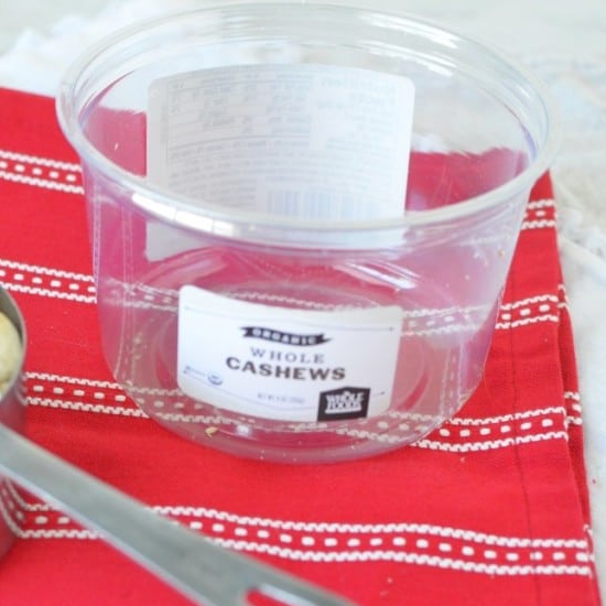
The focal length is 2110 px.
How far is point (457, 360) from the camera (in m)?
0.52
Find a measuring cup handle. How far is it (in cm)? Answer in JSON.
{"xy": [182, 554], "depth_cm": 41.1}
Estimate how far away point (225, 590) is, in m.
0.41
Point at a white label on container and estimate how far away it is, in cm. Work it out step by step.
Pixel: (282, 141)
Endpoints: (147, 137), (408, 143)
Apparent span = √((408 - 147)² + (143 - 137)²) = 261 px
Physical span ≈ 7.0 cm
Distance = focal length × physical span / apparent span = 2110 × 7.0 / 261 = 56.6 cm
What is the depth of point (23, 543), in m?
0.48
